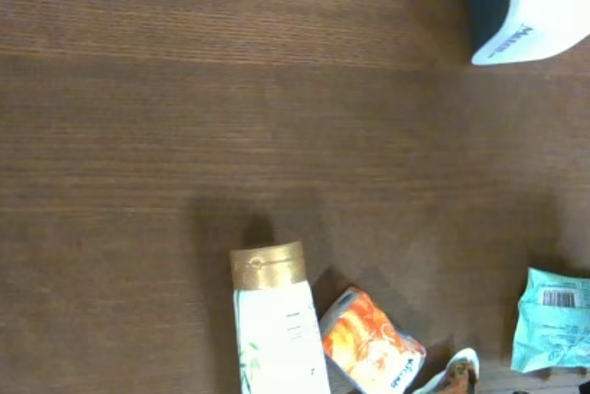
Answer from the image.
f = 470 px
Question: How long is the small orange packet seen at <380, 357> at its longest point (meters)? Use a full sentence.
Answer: In real life, the small orange packet seen at <380, 357> is about 0.079 meters long.

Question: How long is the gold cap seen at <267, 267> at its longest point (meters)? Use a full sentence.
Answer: In real life, the gold cap seen at <267, 267> is about 0.044 meters long.

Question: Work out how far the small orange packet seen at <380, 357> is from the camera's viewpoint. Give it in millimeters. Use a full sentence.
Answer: The small orange packet seen at <380, 357> sits 324 millimeters from the camera.

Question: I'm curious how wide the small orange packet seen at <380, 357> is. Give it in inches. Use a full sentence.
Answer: To grasp the small orange packet seen at <380, 357>, the gripper must open about 1.9 inches.

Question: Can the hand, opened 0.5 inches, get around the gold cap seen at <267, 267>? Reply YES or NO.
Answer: NO

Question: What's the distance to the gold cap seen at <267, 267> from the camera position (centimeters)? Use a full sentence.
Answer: The camera is separated from the gold cap seen at <267, 267> by 28.7 centimeters.

